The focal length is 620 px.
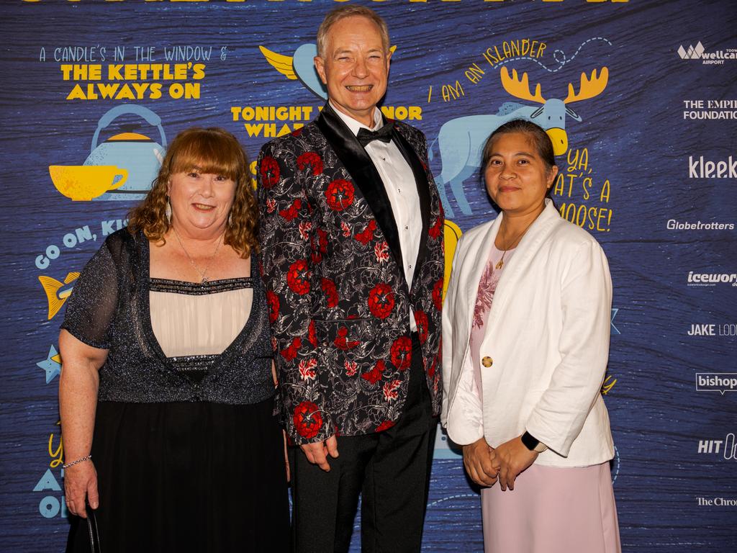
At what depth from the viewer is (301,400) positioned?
5.92ft

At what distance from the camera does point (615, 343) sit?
281cm

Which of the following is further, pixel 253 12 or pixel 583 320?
pixel 253 12

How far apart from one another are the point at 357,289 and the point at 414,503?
761 millimetres

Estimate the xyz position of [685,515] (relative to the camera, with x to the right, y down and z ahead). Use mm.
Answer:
(1452, 1093, 2842)

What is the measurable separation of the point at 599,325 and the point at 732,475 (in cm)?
154

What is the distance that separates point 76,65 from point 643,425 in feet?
9.79

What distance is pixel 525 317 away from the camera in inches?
77.2

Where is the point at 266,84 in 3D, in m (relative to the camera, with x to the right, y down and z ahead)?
(-0.45, -0.85, 2.73)

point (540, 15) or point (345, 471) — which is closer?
point (345, 471)

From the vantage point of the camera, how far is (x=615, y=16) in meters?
2.78

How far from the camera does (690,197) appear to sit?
2.81 meters

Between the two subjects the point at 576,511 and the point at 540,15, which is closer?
the point at 576,511

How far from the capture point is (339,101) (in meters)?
2.01

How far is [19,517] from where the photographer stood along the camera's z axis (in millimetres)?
2729

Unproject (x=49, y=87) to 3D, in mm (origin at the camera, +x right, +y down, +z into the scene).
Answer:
(-1393, -824, 2707)

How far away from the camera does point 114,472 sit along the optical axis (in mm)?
1918

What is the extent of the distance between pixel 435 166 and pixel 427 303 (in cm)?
96

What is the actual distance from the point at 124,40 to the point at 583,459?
247 centimetres

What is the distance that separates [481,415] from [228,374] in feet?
2.77

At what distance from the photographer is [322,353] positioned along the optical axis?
1860 millimetres
